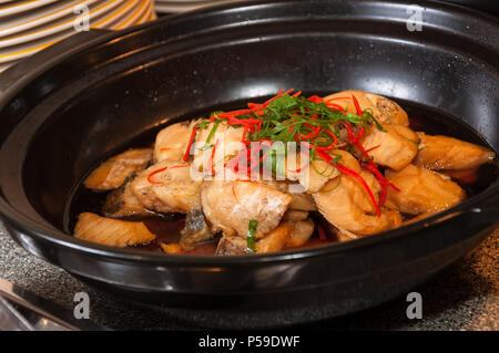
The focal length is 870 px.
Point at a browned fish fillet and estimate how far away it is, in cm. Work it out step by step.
Pixel: (243, 206)
Edge pixels: (202, 203), (285, 209)
Apparent span = sqrt((285 - 202)**2 + (209 - 203)**2) = 83 px
Physical span ~ 5.5 cm
Distance from the camera = focal length * physical span / apparent span = 870 * 5.5 / 83 = 57.7 cm
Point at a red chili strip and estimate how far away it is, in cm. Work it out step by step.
Pixel: (352, 174)
Edge pixels: (317, 151), (380, 214)
Apparent span = sqrt((380 - 317)**2 + (214 - 151)**2) = 89 px
Physical span ~ 5.8 cm
Distance from the camera = focal length * physical span / apparent span = 870 * 5.8 / 89 = 56.7 cm
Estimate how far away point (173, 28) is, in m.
0.758
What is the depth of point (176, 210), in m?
0.621
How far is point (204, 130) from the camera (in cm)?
63.3
